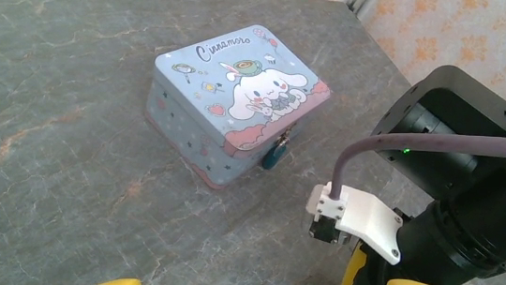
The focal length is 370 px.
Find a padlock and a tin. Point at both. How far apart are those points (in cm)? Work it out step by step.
Padlock: pixel (277, 155), depth ≈ 41.4 cm
Tin: pixel (230, 94), depth ≈ 36.2 cm
Gap across the image ≈ 7.6 cm
Depth gap = 41.4 - 36.2 = 5.2 cm
Straight-line distance = sqrt(gap across the image^2 + depth gap^2) = sqrt(7.6^2 + 5.2^2) = 9.2 cm
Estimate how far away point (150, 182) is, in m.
0.36
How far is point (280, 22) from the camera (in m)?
0.64
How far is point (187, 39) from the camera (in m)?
0.51
